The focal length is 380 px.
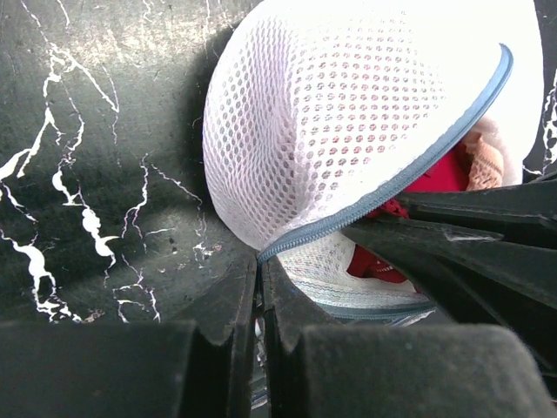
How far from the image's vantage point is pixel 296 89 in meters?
0.129

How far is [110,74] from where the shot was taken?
189 millimetres

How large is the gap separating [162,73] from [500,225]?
174 mm

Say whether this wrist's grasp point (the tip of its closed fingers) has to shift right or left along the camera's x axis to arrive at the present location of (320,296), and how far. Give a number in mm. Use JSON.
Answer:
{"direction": "right", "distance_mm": 26}

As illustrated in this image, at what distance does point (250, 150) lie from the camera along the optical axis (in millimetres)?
153

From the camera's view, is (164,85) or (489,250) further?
(164,85)

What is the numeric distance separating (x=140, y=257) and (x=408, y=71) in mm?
168

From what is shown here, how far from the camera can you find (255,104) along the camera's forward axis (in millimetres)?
150

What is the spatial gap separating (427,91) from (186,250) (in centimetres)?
15.9

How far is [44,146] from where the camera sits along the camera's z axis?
0.597ft

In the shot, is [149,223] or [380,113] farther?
[149,223]

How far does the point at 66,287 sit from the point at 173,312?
0.063 meters

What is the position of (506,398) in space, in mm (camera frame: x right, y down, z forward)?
(18, 15, 30)

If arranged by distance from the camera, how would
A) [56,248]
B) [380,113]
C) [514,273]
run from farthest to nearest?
[56,248] > [380,113] > [514,273]

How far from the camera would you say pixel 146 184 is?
208 millimetres

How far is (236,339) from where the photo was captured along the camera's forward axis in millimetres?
65

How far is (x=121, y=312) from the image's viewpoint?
0.707ft

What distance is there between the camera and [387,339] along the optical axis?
0.033 meters

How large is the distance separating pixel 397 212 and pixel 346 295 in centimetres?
4.7

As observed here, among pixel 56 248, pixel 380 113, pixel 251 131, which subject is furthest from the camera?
pixel 56 248

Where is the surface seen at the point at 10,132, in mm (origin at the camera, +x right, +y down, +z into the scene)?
(-129, -37, 174)

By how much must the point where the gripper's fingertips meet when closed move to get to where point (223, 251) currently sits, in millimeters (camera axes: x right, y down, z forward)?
(-27, 8, 89)

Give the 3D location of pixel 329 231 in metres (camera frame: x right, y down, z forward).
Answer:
(0.016, 0.007, 0.120)

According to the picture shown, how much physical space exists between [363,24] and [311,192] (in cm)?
6.2

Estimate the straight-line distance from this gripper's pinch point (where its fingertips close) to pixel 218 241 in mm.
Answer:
91

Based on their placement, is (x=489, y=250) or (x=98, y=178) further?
(x=98, y=178)

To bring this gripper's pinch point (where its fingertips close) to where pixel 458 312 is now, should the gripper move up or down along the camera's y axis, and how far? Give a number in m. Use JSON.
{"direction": "down", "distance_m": 0.019}
